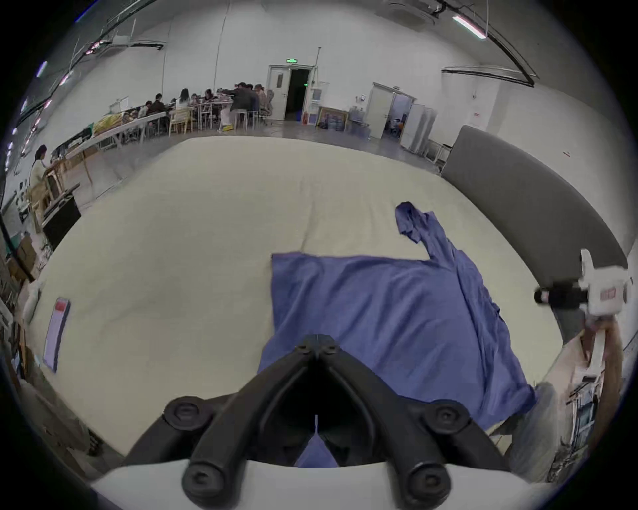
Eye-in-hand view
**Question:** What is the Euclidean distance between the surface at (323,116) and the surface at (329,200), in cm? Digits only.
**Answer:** 636.0

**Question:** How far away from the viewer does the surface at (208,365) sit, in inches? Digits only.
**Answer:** 7.4

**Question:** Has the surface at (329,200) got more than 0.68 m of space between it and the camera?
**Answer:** no

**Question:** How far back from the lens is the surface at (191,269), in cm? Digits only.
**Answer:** 28.3

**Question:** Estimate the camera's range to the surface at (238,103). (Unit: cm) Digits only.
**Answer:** 307.2

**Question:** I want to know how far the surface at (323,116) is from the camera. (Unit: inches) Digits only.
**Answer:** 200.4

